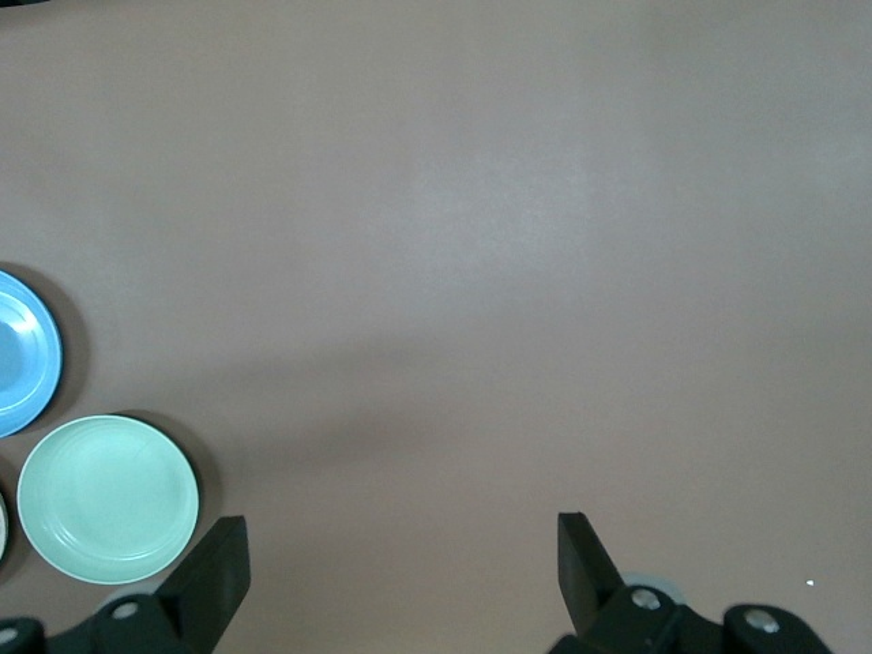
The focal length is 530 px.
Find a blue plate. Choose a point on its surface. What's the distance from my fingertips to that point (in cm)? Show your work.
Where the fingertips would meet: pixel (404, 521), depth ≈ 16.4 cm
Blue plate: pixel (32, 354), depth ≈ 57.5 cm
Ahead = object depth - fingertip depth = 57.5 - 16.4 = 41.1 cm
Right of the fingertips ≈ -43.8 cm
Down from the fingertips ≈ -3.1 cm
Distance = √(ahead² + right² + down²) = √(41.1² + (-43.8)² + (-3.1)²) = 60.1 cm
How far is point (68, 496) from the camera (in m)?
0.599
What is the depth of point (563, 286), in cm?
60.9
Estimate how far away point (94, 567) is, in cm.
60.1
